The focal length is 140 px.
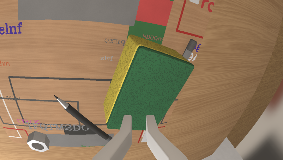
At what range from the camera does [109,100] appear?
151 mm

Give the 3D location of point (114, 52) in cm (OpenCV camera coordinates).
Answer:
(-2.7, -2.9, 14.5)

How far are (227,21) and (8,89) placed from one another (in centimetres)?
29.8

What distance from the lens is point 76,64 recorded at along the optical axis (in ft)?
0.454

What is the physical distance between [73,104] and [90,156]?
13.9 centimetres

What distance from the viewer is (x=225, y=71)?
0.220 metres

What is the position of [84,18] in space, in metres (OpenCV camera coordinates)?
(-0.052, -0.057, 0.117)

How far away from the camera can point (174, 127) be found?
0.857ft

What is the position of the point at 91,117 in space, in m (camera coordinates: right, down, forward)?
(-0.067, 0.051, 0.184)

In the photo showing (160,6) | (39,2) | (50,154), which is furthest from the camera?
(50,154)

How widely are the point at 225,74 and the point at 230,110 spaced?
145 millimetres

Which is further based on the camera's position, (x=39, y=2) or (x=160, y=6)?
(x=160, y=6)

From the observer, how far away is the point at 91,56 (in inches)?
5.49

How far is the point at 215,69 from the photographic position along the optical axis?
20.8cm

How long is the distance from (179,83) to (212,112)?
0.193 metres

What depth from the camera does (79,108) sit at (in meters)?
0.170

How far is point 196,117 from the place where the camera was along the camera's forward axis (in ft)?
0.882

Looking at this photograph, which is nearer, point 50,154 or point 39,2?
point 39,2

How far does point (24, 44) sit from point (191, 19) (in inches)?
7.16

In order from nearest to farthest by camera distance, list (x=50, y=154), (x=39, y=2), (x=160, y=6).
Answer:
(x=39, y=2) → (x=160, y=6) → (x=50, y=154)

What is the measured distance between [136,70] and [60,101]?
0.101 m

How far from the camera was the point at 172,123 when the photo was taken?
25.1 centimetres
